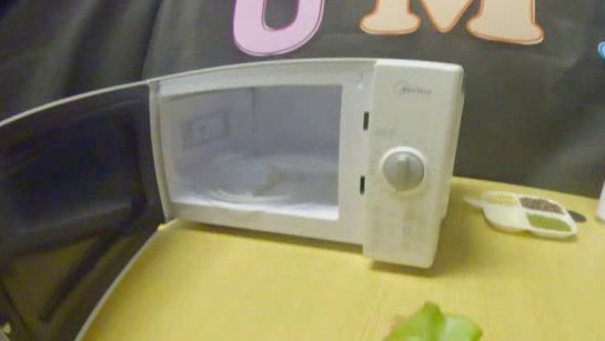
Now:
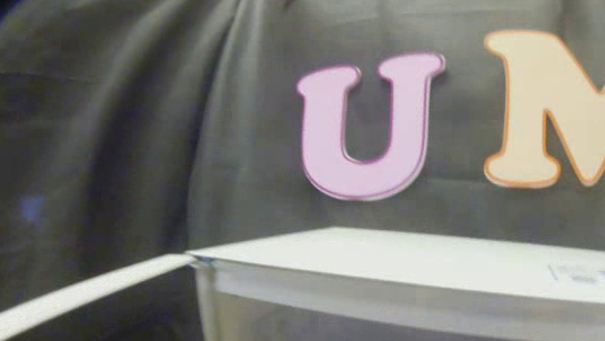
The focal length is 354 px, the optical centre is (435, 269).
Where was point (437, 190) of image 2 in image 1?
[330, 42]
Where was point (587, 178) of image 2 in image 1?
[442, 27]
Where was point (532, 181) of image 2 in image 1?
[396, 29]
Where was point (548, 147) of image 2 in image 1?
[411, 7]
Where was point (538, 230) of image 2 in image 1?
hidden
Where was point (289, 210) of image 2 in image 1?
hidden
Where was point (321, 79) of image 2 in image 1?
out of view
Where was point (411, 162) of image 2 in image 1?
[310, 25]
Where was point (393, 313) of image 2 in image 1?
[244, 85]
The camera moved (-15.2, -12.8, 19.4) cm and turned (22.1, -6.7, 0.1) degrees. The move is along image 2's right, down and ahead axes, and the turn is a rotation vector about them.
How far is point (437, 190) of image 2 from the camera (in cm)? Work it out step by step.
Match in image 1: (330, 42)
Lens distortion: too large to triangulate
Depth by eye ~ 56.3 cm
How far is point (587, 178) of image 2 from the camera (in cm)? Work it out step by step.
Match in image 1: (442, 27)
Lens distortion: too large to triangulate
Depth by eye ~ 50.2 cm
